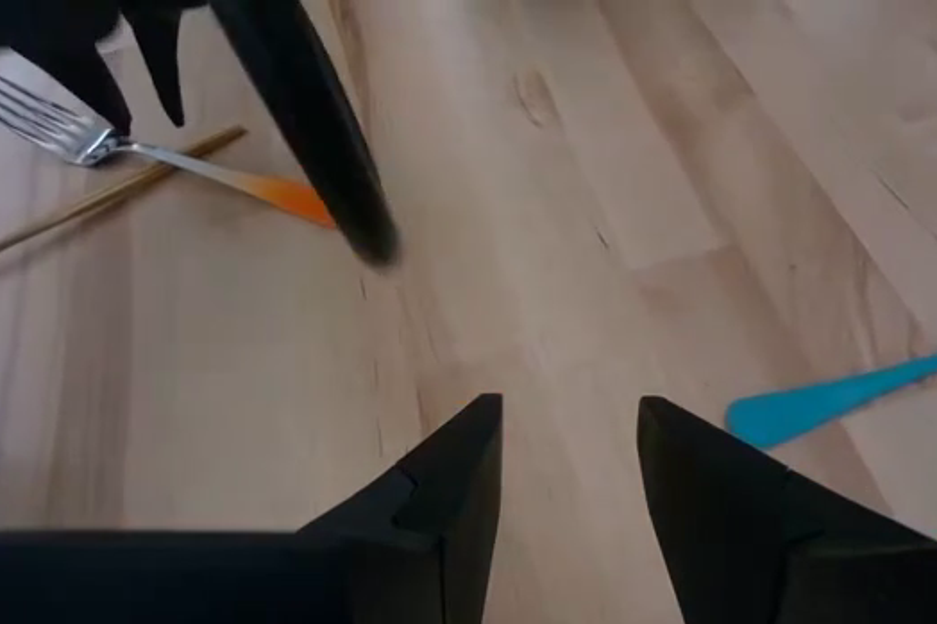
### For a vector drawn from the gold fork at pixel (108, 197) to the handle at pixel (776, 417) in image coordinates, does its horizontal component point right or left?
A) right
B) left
A) right

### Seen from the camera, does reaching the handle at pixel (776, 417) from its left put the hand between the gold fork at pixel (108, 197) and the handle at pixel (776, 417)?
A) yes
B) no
A) yes

